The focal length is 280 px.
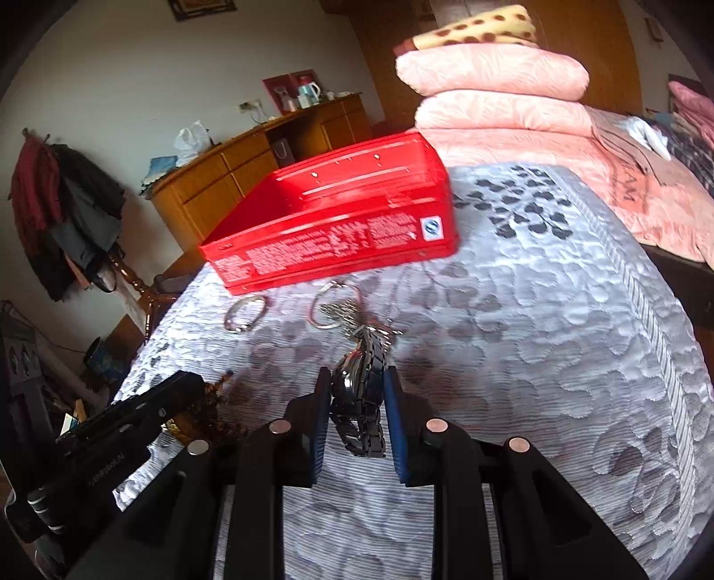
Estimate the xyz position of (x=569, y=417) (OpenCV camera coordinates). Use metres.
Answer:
(0.111, 0.059, 0.102)

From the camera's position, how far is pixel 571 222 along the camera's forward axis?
0.666 feet

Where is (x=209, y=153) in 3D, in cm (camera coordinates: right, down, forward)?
(-87.1, -89.2, 127.2)

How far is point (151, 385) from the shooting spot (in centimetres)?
21.9

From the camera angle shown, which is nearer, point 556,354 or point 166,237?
point 556,354

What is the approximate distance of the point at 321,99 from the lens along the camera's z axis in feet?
6.412

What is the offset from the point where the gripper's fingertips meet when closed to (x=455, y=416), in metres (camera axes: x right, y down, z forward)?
(0.051, 0.023, 0.000)

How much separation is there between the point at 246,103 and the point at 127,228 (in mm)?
1433

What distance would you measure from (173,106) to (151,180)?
765mm

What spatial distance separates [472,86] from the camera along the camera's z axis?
0.608 metres

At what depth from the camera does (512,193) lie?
0.881 feet

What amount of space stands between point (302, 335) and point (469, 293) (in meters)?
0.129

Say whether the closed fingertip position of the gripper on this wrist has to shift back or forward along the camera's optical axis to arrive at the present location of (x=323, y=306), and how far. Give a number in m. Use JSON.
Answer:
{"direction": "forward", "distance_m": 0.095}

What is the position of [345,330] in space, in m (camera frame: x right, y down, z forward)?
(-0.009, 0.019, 0.198)

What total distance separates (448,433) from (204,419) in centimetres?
15.7

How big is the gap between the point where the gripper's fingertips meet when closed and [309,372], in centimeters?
6.2

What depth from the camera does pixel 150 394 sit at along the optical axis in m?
0.135

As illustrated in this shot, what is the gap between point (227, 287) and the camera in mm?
274

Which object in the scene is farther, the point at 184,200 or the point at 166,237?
the point at 166,237

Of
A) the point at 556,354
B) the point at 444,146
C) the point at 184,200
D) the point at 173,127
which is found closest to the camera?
the point at 556,354

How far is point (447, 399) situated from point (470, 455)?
3.12 inches

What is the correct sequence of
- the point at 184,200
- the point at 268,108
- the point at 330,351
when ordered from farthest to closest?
the point at 268,108 → the point at 184,200 → the point at 330,351

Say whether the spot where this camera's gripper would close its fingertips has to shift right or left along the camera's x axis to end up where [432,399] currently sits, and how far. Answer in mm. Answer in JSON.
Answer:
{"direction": "right", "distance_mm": 40}

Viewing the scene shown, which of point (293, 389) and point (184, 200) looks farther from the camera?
point (184, 200)

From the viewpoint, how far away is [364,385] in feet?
0.366

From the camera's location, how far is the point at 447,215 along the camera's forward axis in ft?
0.643

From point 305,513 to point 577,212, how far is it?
35.0cm
